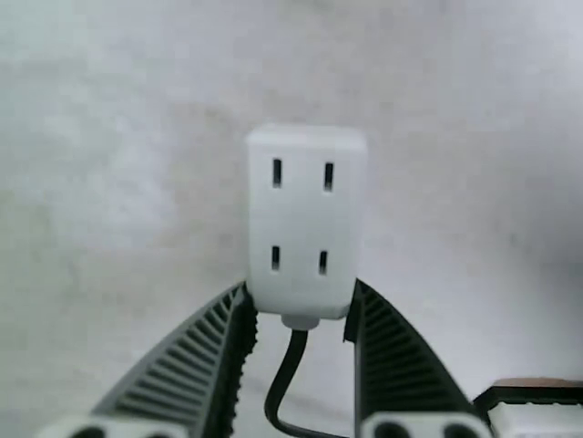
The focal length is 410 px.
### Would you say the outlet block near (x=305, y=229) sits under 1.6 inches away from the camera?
no

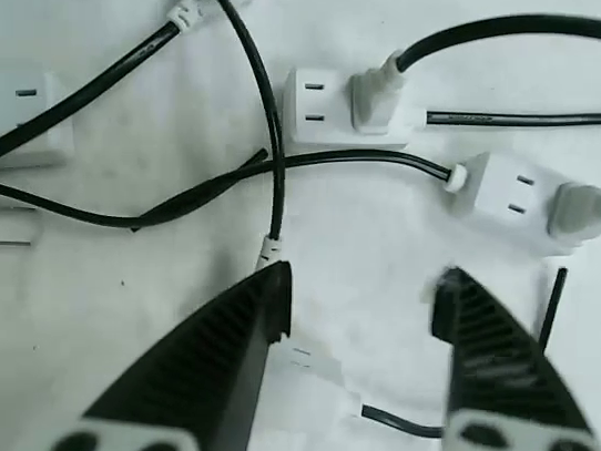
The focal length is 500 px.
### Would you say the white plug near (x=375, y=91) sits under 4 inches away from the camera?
no

